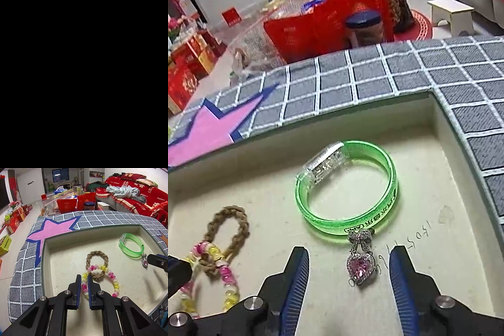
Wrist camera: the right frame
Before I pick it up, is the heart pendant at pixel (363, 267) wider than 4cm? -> no
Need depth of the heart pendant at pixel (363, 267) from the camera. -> Relative to the camera, the heart pendant at pixel (363, 267) sits at a depth of 14.9cm.
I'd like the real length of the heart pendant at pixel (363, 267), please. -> The longest visible dimension of the heart pendant at pixel (363, 267) is 3.3cm.
